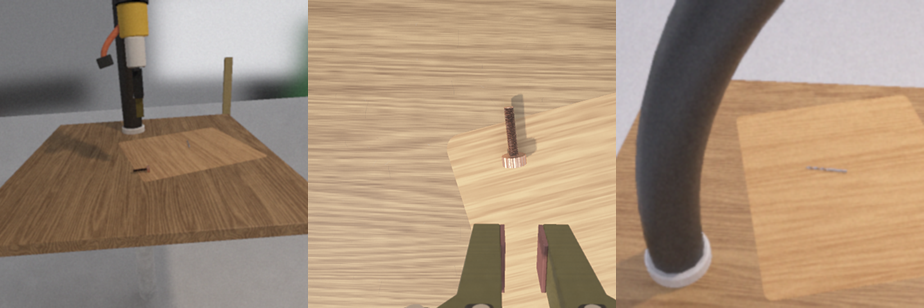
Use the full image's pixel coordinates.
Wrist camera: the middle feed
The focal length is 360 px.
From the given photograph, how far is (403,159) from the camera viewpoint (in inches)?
11.72

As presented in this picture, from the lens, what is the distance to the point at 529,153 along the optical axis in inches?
11.21

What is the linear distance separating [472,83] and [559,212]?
0.129 meters

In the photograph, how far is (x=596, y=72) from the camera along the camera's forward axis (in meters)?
0.263

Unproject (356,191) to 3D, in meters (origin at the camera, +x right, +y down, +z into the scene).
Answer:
(-0.087, 0.031, 0.310)

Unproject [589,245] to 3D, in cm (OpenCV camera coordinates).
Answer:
(11.0, 8.0, 30.0)

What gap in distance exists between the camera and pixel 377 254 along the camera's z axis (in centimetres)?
32.3

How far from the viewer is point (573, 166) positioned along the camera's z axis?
283 millimetres

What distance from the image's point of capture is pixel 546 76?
0.879 feet

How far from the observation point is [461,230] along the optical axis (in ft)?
1.014

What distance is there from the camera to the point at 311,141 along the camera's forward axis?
302mm
